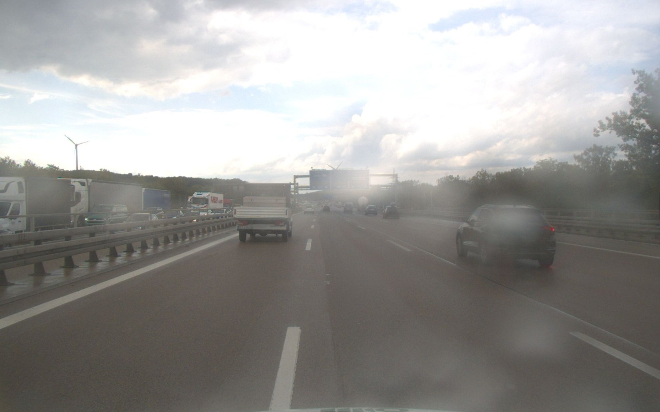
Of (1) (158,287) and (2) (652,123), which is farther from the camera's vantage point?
(2) (652,123)

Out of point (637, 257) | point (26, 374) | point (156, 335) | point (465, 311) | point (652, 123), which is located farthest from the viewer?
point (652, 123)

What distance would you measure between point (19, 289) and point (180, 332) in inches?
160

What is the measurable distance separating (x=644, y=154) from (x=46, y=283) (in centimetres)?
4875

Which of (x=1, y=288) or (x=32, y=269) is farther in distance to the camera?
(x=32, y=269)

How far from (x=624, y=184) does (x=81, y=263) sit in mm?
52512

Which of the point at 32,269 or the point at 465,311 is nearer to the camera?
the point at 465,311

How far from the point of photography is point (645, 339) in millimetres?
6447

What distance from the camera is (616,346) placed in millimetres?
6101

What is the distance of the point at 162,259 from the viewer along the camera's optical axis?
15.1 metres

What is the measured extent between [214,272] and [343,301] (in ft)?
14.9

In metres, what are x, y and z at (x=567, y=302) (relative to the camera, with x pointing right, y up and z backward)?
(3.71, -1.53, -8.88)

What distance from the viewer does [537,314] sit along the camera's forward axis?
25.5 feet

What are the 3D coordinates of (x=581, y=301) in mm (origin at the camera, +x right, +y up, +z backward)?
(3953, -1507, -8906)

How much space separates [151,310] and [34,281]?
3.63 m

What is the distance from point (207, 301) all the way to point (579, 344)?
5.32m

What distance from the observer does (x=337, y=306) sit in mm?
8248

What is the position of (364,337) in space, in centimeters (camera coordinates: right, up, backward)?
(33, -148, -639)

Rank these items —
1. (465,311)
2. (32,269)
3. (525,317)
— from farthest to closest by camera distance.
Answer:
(32,269), (465,311), (525,317)

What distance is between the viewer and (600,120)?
46.4 metres

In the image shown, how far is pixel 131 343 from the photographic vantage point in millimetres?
6006

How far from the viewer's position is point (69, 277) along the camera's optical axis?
1080 centimetres

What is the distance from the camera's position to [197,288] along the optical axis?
9.79m
